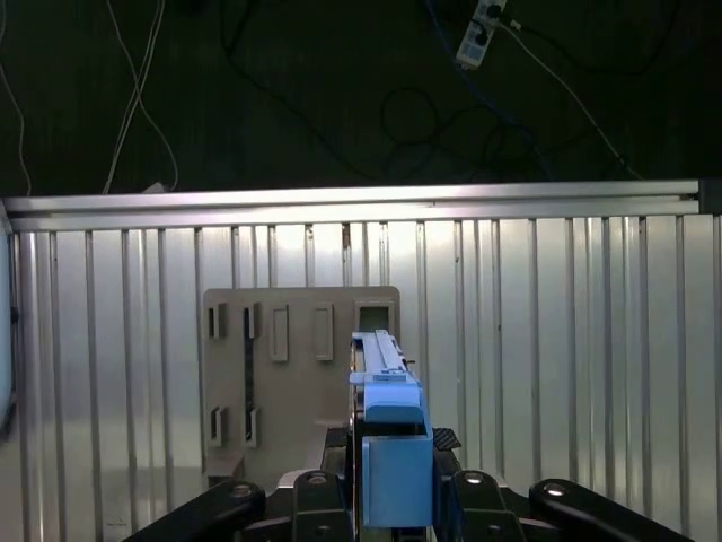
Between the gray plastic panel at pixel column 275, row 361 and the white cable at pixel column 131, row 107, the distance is 47.0 inches.
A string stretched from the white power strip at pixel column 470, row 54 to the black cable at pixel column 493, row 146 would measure 10.7 inches.
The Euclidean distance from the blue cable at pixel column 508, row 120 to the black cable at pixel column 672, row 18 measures 22.6 inches.
